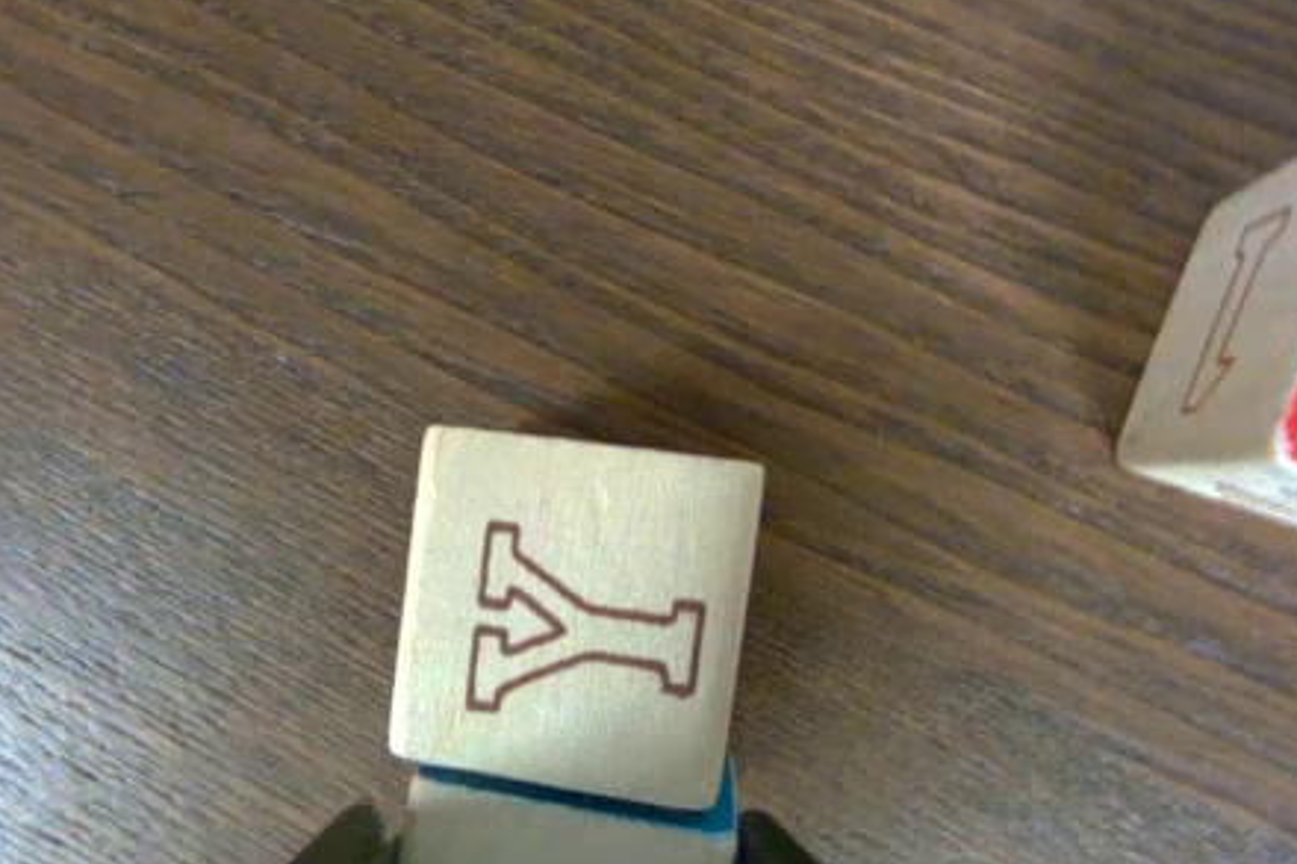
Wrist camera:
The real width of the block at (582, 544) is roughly 2.9 cm.
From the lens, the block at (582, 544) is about 8.3 cm away.
